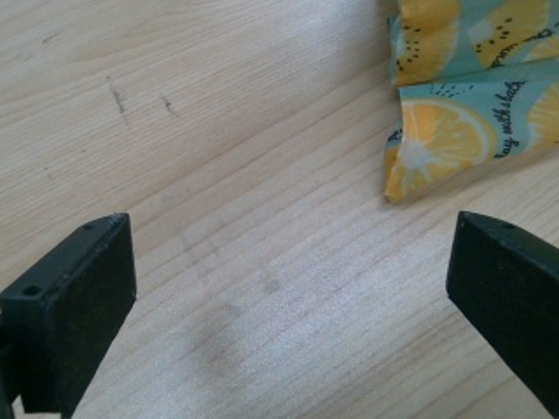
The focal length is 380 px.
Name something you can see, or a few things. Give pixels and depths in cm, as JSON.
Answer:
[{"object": "cloth", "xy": [441, 147], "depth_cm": 13.4}]

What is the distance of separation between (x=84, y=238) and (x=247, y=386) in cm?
7.3

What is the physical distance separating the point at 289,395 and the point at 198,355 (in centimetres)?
3.2

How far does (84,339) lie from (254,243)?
0.079 m

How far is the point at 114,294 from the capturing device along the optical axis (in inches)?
3.23

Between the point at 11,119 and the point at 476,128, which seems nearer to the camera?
the point at 476,128

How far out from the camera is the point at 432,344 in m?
0.122

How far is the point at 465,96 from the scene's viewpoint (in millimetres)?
142

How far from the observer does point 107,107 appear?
0.181m

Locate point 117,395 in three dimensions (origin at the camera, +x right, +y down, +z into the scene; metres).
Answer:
(-0.054, 0.062, 0.122)

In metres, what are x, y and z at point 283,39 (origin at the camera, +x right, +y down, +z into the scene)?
(0.002, -0.085, 0.190)

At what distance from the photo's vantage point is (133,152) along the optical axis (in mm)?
167

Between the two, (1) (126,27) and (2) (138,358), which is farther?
(1) (126,27)

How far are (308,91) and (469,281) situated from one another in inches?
4.45

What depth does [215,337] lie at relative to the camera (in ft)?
0.420

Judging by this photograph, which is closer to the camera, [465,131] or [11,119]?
[465,131]

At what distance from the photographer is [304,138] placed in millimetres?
162

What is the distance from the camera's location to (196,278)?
0.138 metres
